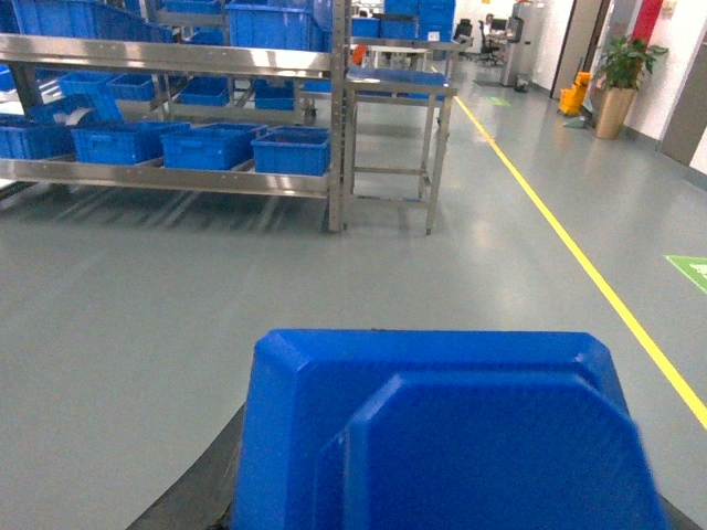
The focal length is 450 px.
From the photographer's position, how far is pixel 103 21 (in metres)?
1.905

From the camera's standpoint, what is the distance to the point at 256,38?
184.7cm

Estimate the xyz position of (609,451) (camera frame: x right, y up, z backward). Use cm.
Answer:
(3.1, -2.2, -5.7)

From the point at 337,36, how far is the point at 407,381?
215.8 cm

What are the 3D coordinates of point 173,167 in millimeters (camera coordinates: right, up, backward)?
(-935, 542, -2198)

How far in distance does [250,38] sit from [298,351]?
209.5 cm

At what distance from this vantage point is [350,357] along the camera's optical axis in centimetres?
6.8

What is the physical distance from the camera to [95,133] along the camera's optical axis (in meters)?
2.172

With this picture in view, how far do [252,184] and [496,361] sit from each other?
2.213 m

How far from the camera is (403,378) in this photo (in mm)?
57

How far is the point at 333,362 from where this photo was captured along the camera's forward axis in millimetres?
67

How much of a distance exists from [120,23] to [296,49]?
34.69 inches

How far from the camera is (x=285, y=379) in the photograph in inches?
2.67

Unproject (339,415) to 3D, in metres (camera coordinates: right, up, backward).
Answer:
(-0.004, -0.021, -0.067)

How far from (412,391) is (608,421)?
0.083ft

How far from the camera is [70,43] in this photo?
1861 millimetres

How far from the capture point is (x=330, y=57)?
191.7 cm
